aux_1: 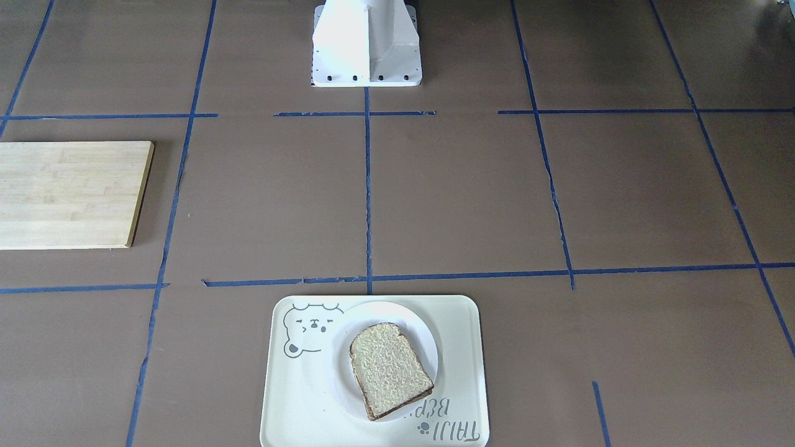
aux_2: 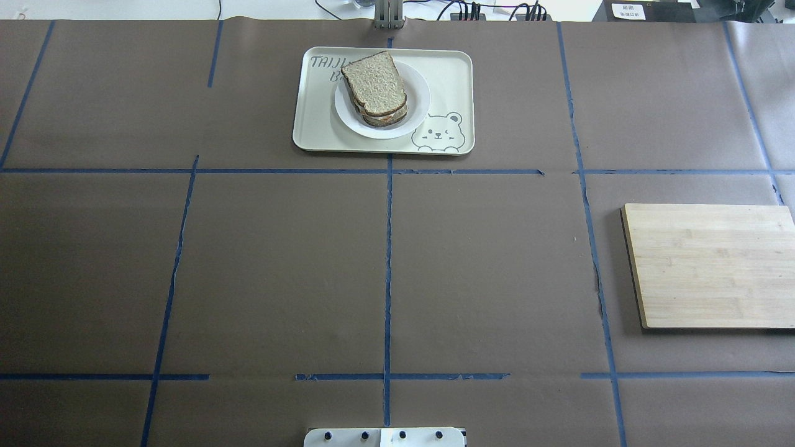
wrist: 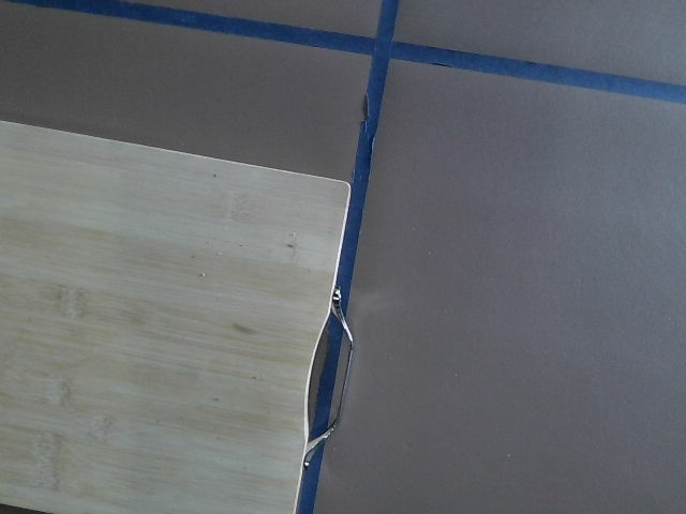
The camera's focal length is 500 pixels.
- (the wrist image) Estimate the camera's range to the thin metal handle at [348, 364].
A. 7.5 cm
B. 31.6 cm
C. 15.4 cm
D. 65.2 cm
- B.
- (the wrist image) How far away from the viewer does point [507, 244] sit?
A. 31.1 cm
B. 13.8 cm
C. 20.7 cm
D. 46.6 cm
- A.
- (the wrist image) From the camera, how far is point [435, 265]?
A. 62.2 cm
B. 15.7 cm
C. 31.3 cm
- C.
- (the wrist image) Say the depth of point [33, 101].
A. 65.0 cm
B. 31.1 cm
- B.
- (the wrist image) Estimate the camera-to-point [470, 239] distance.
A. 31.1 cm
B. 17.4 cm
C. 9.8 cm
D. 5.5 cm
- A.
